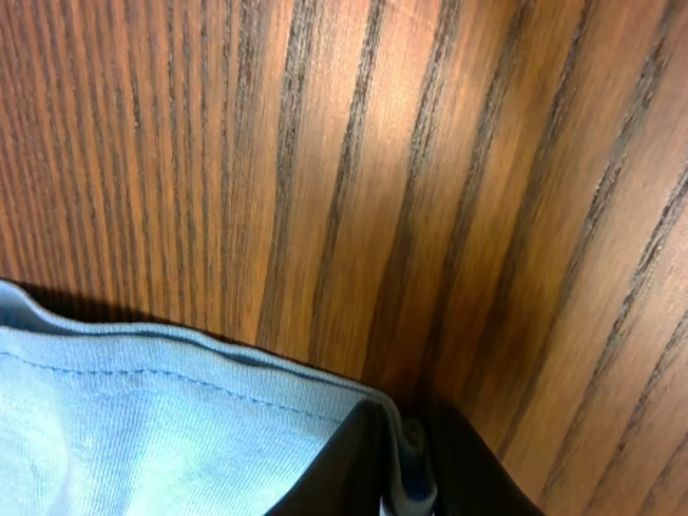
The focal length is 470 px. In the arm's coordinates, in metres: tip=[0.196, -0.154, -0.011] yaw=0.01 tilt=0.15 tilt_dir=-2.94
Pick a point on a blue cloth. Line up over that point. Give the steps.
Blue cloth: pixel (119, 417)
Spot straight below the gripper: (403, 426)
Offset right in the picture ≈ -0.062 m
Offset up in the picture ≈ -0.003 m
Picture right, in the arm's axes = (cos(yaw), sin(yaw)) = (cos(0.01), sin(0.01)) = (1.000, 0.010)
Picture up, in the arm's axes = (-sin(yaw), cos(yaw)) = (-0.010, 1.000)
Move = offset right * picture right + offset up * picture up = -0.062 * (1.000, 0.010) + (-0.003) * (-0.010, 1.000) = (-0.062, -0.004) m
Goal = tip + move = (0.196, -0.154) + (-0.062, -0.004) = (0.134, -0.158) m
Length of the move = sqrt((-0.062)^2 + (-0.004)^2) = 0.062 m
Already lined up (within 0.02 m)? 0.062 >= 0.02, so no
